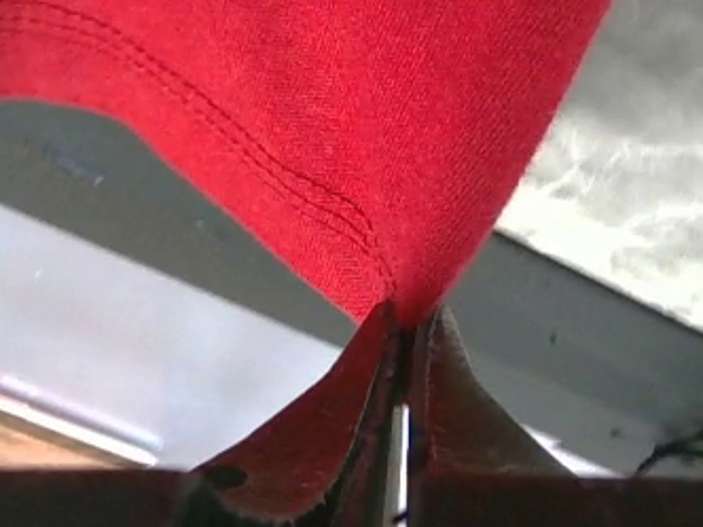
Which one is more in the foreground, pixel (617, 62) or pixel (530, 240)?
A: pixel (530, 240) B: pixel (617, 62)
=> B
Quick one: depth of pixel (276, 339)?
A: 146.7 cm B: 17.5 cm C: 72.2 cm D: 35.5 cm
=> D
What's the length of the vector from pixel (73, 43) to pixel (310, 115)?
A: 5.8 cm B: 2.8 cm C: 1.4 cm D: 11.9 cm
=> A
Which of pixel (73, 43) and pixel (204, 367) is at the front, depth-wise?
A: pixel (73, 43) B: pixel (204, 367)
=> A
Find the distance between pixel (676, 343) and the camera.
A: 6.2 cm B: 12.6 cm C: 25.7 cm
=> C
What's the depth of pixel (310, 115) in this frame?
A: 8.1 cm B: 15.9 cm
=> B
